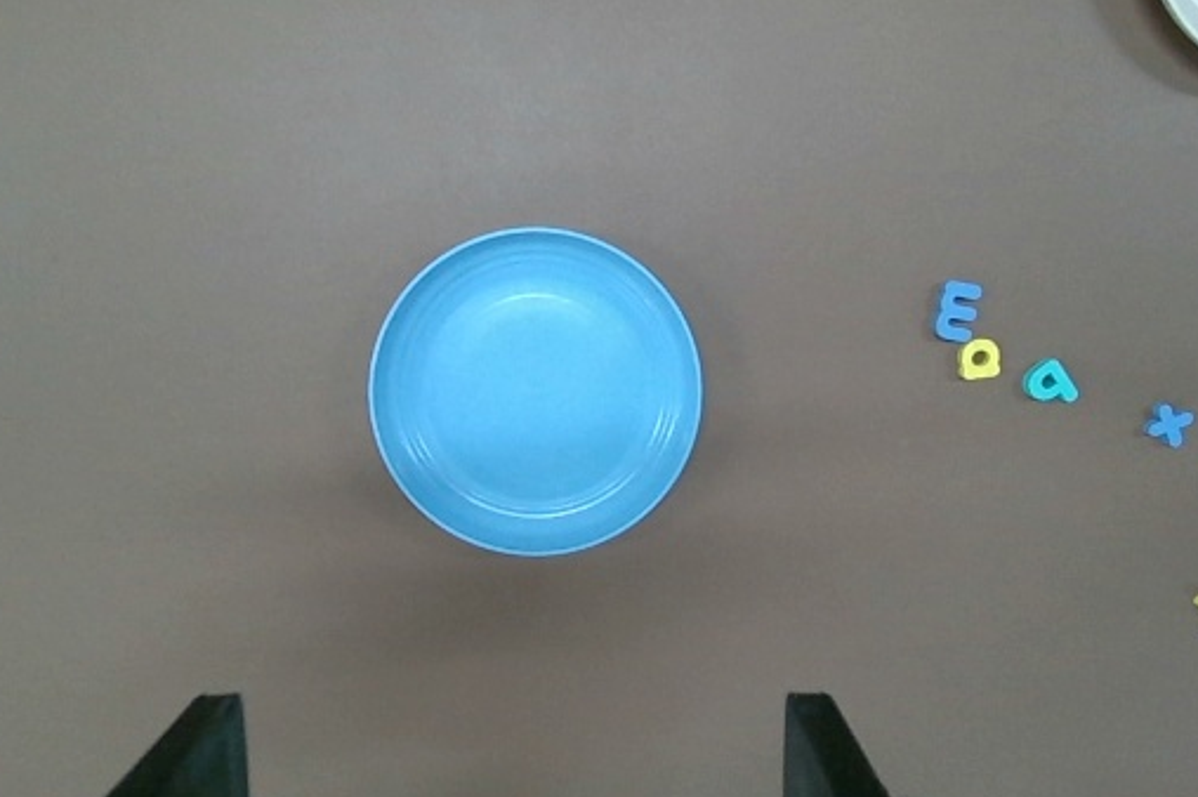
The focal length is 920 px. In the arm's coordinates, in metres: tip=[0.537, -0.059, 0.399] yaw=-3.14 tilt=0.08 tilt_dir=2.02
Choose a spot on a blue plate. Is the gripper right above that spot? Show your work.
Blue plate: pixel (534, 371)
Going straight down, the gripper lands at: (536, 367)
Offset right in the image ≈ -0.001 m
Offset up in the image ≈ -0.003 m
Image right, in the arm's axes = (cos(yaw), sin(yaw)) = (cos(-3.14), sin(-3.14)) = (-1.000, -0.002)
Image up, in the arm's axes = (-sin(yaw), cos(yaw)) = (0.002, -1.000)
Move = offset right × image right + offset up × image up = -0.001 × (-1.000, -0.002) + (-0.003) × (0.002, -1.000) = (0.001, 0.003) m
Goal = tip + move = (0.537, -0.059) + (0.001, 0.003) = (0.538, -0.056) m
Distance to move = √(0.001² + 0.003²) = 0.003 m
Lined up (within 0.02 m)? 0.003 < 0.02, so yes
